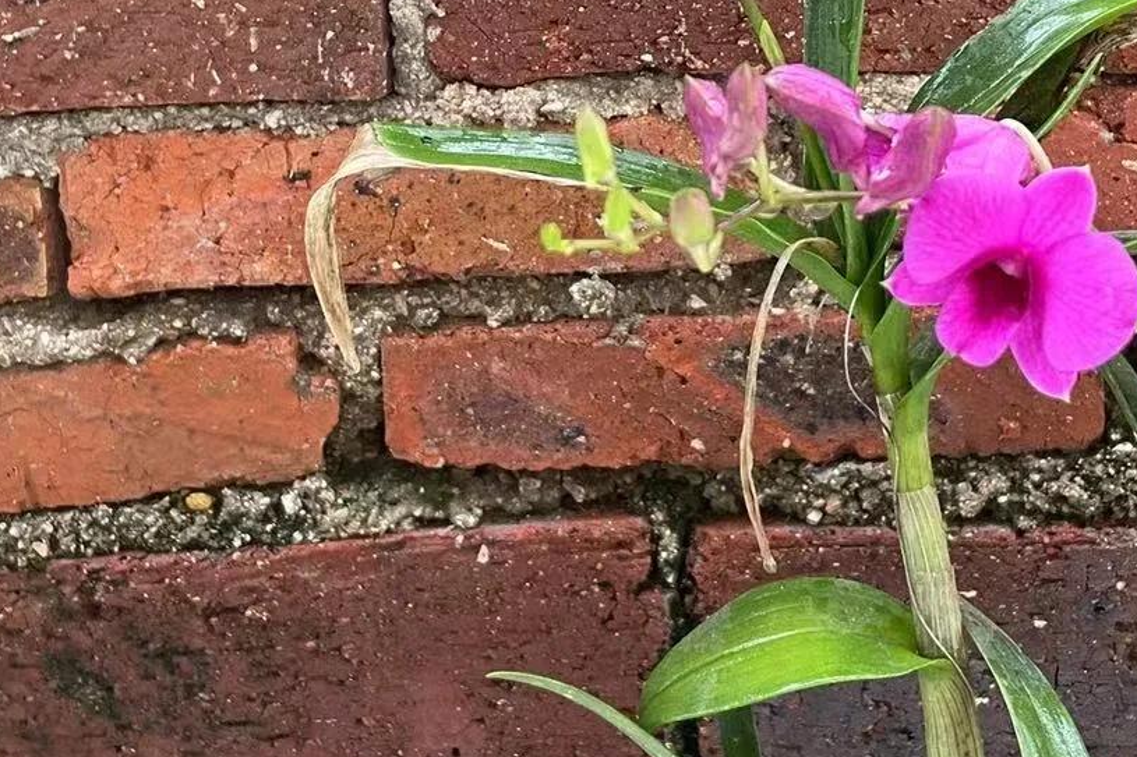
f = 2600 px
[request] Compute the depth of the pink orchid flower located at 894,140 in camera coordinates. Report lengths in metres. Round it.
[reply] It's about 0.61 m away.
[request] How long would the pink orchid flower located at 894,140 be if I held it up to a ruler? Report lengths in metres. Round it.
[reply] About 0.06 m.
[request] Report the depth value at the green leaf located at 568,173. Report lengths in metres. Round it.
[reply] About 0.67 m.
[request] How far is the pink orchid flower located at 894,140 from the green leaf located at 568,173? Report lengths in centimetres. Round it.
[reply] Close to 10 cm.
